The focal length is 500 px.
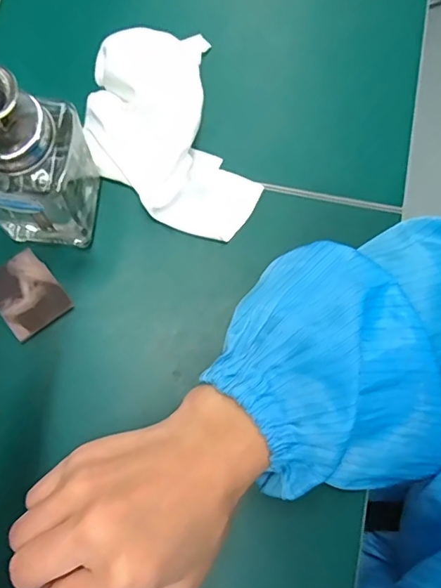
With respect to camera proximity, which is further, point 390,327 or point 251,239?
point 251,239

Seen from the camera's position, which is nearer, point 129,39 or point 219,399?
point 219,399

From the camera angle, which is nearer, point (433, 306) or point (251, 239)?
point (433, 306)

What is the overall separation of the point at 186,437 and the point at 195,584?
68mm

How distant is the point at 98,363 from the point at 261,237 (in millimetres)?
132

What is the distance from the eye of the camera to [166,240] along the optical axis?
1.061 ft

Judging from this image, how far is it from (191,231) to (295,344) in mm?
115

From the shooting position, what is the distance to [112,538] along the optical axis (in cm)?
19.7

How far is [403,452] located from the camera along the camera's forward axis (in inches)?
10.81

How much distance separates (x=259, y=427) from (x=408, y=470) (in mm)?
102

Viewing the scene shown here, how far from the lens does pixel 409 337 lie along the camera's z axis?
25.7 centimetres

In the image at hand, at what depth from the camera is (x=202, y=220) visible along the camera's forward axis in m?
0.328

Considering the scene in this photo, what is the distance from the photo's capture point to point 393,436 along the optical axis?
0.895ft

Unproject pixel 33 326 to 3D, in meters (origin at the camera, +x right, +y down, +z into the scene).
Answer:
(-0.114, 0.020, 0.300)

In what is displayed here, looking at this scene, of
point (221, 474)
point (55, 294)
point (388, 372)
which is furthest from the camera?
point (55, 294)

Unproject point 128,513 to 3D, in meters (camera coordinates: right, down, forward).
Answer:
(-0.039, 0.093, 0.204)

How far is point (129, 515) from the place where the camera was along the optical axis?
0.670 feet

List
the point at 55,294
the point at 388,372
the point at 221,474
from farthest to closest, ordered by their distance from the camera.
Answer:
the point at 55,294 > the point at 388,372 > the point at 221,474

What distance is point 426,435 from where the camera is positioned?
26.9 centimetres

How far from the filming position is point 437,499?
27.4 centimetres

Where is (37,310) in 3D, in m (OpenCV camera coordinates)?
(-0.112, 0.010, 0.302)

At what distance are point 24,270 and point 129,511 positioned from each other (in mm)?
170

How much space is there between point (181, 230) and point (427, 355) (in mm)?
163
